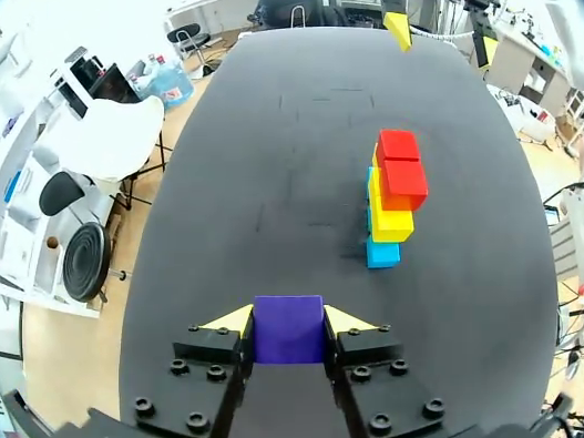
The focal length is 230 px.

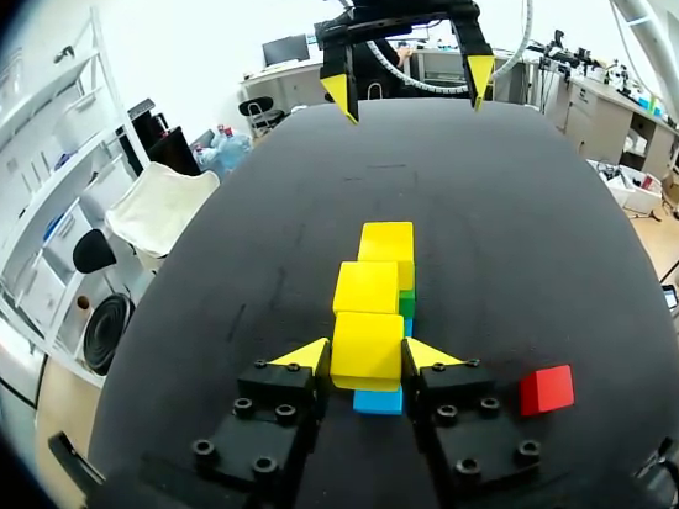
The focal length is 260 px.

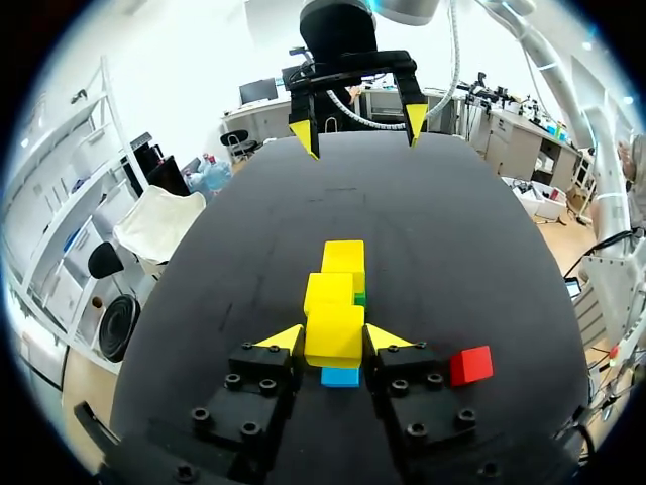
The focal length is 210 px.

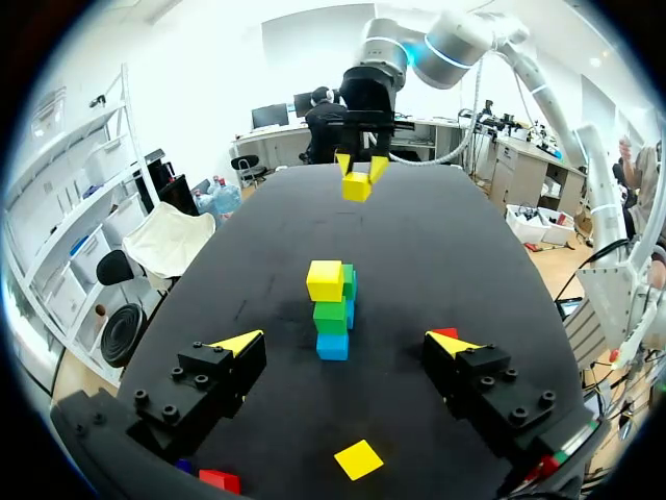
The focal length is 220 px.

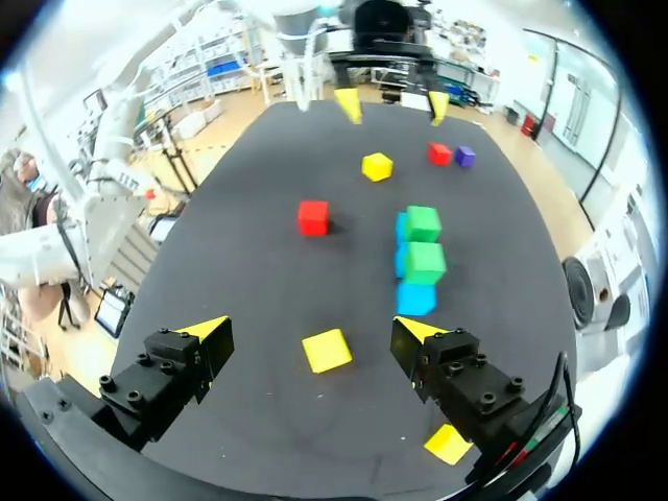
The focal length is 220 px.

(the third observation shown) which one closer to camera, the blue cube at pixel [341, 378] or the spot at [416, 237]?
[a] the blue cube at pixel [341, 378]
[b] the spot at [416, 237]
[a] the blue cube at pixel [341, 378]
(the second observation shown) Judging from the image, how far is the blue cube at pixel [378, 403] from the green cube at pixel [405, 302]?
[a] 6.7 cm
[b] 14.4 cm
[a] 6.7 cm
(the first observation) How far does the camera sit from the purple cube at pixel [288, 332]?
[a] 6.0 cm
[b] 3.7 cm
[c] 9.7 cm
[c] 9.7 cm
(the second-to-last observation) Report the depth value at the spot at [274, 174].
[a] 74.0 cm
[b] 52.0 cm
[a] 74.0 cm
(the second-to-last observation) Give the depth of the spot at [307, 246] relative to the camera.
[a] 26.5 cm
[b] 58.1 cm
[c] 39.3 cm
[c] 39.3 cm
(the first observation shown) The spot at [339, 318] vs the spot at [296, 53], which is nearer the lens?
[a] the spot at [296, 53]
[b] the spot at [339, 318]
[b] the spot at [339, 318]
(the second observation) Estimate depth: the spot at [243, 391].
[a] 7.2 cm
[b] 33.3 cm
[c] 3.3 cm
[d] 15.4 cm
[a] 7.2 cm
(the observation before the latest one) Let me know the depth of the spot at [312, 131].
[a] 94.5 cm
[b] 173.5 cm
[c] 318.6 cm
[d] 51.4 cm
[b] 173.5 cm
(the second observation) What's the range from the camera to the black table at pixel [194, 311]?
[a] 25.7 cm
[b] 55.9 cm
[a] 25.7 cm
